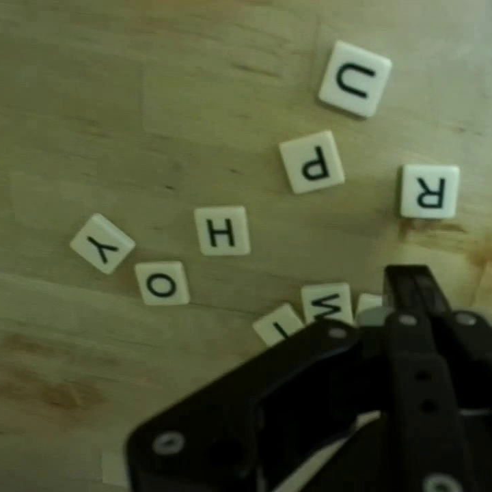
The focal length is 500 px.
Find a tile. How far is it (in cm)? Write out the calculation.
Position in the image: (357, 72)
Edge pixels: (343, 109), (365, 50)
Apparent size = √((365 − 343)² + (109 − 50)²) = 63 px
True size ≈ 1.9 cm
Depth = focal length × true size ÷ apparent size = 500 × 1.9 ÷ 63 = 15.1 cm
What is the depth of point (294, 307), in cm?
20.2
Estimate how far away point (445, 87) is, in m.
0.161
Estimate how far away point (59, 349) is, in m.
0.223
